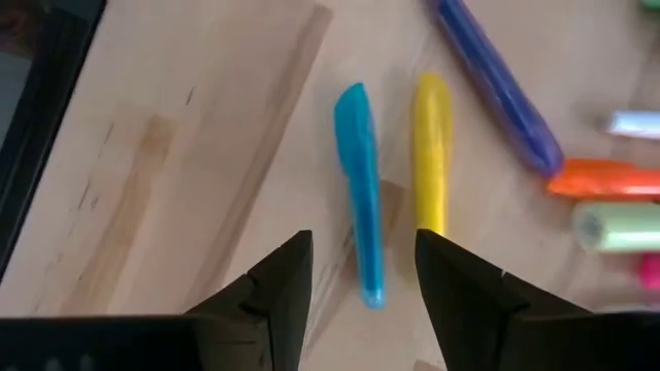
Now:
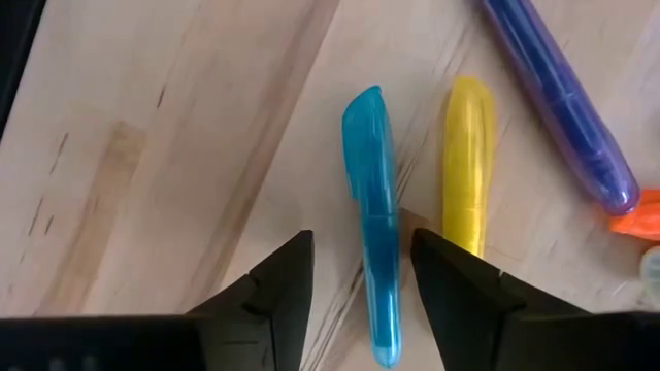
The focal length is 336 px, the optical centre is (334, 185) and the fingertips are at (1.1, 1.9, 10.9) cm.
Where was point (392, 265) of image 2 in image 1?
[377, 226]
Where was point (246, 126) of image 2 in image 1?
[258, 118]
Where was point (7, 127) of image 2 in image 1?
[64, 118]
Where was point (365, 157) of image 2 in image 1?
[353, 142]
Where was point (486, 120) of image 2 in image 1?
[445, 109]
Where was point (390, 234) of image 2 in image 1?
[374, 203]
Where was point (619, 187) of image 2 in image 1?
[549, 156]
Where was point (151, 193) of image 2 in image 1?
[179, 173]
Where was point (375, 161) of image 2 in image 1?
[361, 146]
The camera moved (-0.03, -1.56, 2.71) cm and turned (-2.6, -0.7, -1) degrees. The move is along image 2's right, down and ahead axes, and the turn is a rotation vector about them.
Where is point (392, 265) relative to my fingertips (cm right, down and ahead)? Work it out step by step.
Same point in image 1: (377, 226)
Lens distortion: small
Corrected for the turn = (377, 226) rotated by (2.6, 0.7, 1) degrees = (380, 211)
Disparity in y = 211 - 265 = -54 px
Pixels from centre = 211 - 185 = 26 px
Depth = (focal length * move down - pixels from centre * move ahead) / disparity = (336 * (-1.56) - 26 * 2.71) / (-54) = (-524.16 - 70.46) / (-54) = -594.62 / (-54) = 11.0 cm
Right of the camera = (x - centre x) * depth / focal length = (392 - 334) * 11.0 / 336 = 1.9 cm
Down from the camera = (y - centre y) * depth / focal length = (265 - 185) * 11.0 / 336 = 2.6 cm
Offset = (right, down, depth) - fingertips = (1.9, 2.6, 11.0) - (1.1, 1.9, 10.9) = (0.8, 0.7, 0.1) cm
Between the fingers? yes
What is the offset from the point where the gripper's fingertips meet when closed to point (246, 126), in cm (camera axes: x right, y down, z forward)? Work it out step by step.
Same point in image 1: (258, 118)
Lens distortion: small
Corrected for the turn = (258, 118) rotated by (2.6, 0.7, 1) degrees = (263, 101)
Disparity in y = 101 - 126 = -25 px
Pixels from centre = 101 - 185 = -84 px
Depth = (focal length * move down - pixels from centre * move ahead) / disparity = (336 * (-1.56) - (-84) * 2.71) / (-25) = (-524.16 - (-227.64)) / (-25) = -296.52 / (-25) = 11.9 cm
Right of the camera = (x - centre x) * depth / focal length = (246 - 334) * 11.9 / 336 = -3.1 cm
Down from the camera = (y - centre y) * depth / focal length = (126 - 185) * 11.9 / 336 = -2.1 cm
Offset = (right, down, depth) - fingertips = (-3.1, -2.1, 11.9) - (1.1, 1.9, 10.9) = (-4.2, -4.0, 1.0) cm
Between the fingers? no
